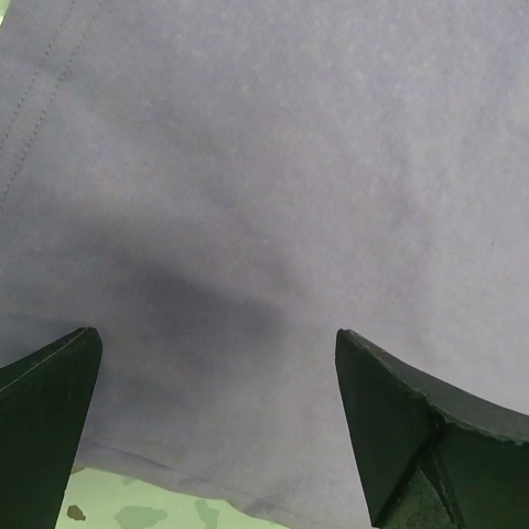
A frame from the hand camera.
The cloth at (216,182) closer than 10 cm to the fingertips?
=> Yes.
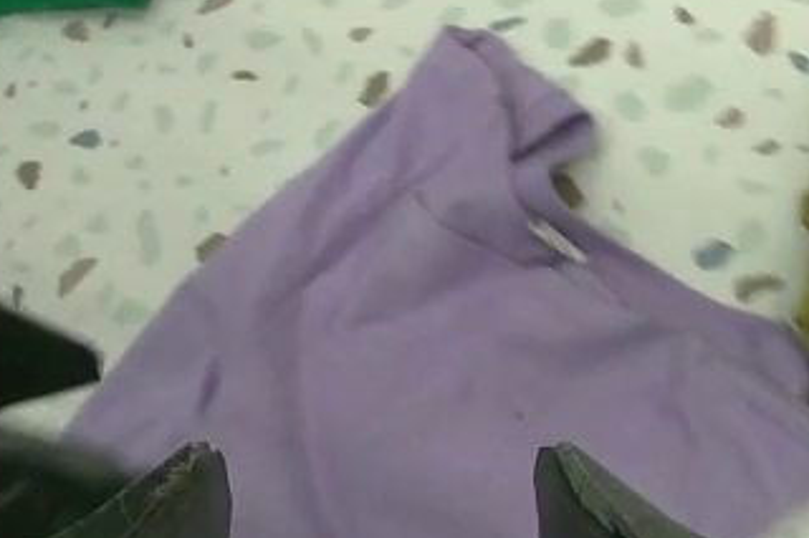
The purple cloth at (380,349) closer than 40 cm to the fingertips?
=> Yes.
